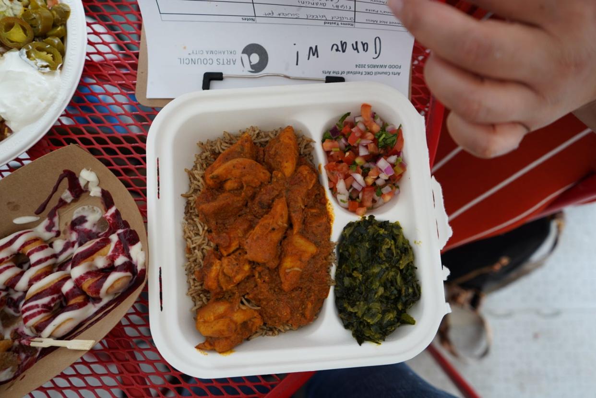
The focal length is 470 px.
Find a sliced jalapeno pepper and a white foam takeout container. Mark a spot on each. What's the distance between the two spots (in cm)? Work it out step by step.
Sliced jalapeno pepper: at (42, 55), depth ≈ 34.5 cm
White foam takeout container: at (313, 125), depth ≈ 38.8 cm
Difference in the image plane ≈ 20.5 cm
Depth difference = 38.8 - 34.5 = 4.3 cm
Total distance = sqrt(difference in the image plane^2 + depth difference^2) = sqrt(20.5^2 + 4.3^2) = 20.9 cm
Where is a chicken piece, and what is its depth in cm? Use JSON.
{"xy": [268, 235], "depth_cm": 35.8}
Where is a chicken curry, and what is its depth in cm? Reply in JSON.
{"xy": [263, 240], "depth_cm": 35.7}
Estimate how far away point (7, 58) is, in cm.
34.7
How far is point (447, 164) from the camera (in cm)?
46.0
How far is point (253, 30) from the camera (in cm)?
36.2
